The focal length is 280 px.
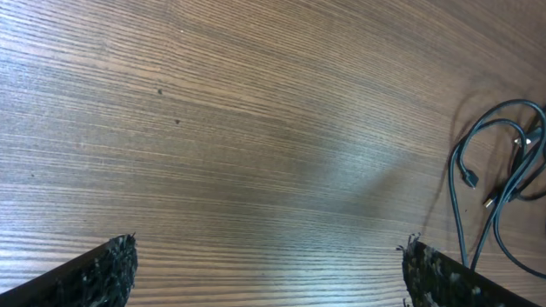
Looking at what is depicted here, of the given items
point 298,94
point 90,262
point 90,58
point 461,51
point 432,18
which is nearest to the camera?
point 90,262

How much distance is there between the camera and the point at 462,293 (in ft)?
0.22

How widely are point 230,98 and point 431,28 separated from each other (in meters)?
0.23

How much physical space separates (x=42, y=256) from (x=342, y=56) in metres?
0.30

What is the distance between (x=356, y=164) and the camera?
0.30 metres

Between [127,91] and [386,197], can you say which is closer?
[127,91]

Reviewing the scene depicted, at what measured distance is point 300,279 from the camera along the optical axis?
30.1cm

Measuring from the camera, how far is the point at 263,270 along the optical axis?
0.28 meters

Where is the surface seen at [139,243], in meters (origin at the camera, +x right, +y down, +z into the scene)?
(-0.111, 0.074, 0.233)

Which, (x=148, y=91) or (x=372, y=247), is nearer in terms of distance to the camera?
(x=148, y=91)

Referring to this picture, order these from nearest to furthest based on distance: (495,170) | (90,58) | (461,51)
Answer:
(90,58)
(461,51)
(495,170)

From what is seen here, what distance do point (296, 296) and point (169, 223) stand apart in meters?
0.16

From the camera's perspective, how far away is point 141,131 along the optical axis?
0.22 metres

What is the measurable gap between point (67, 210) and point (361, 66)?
27.8cm

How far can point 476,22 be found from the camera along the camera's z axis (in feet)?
1.03

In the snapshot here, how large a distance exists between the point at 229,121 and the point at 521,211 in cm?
47.3

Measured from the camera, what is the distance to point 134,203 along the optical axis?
225 millimetres

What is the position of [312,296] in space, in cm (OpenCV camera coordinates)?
(4.4, 15.9, 31.2)

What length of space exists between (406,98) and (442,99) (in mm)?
55

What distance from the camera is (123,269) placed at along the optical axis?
89 mm

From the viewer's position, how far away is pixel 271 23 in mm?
234

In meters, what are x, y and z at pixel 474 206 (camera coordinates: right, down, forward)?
(0.277, 0.073, 0.383)

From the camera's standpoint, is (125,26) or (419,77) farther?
(419,77)
